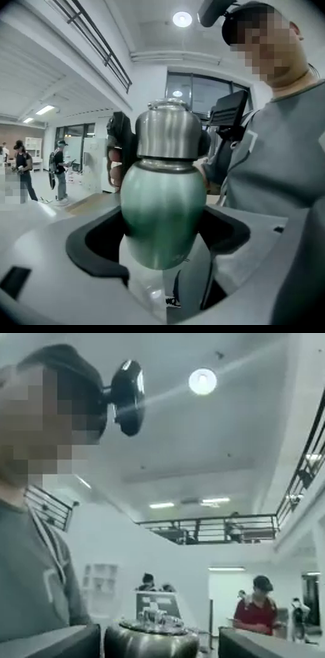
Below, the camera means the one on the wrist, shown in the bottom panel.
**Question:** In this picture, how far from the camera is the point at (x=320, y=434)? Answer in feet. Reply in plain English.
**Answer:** Measured from the camera, the point at (x=320, y=434) is 7.5 ft away.

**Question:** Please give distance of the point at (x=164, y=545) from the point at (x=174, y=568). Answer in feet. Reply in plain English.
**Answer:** The direct distance between the point at (x=164, y=545) and the point at (x=174, y=568) works out to 1.9 ft.

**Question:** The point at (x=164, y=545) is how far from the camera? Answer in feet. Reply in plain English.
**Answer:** Measured from the camera, the point at (x=164, y=545) is 13.2 ft away.

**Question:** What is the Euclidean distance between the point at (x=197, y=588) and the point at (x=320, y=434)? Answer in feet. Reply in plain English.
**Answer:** In the real scene, the point at (x=197, y=588) and the point at (x=320, y=434) are separated by 11.3 ft, point to point.

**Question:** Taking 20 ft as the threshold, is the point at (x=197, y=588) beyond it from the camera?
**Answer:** No

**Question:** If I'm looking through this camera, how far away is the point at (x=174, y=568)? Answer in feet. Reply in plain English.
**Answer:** The point at (x=174, y=568) is at a depth of 12.1 ft.

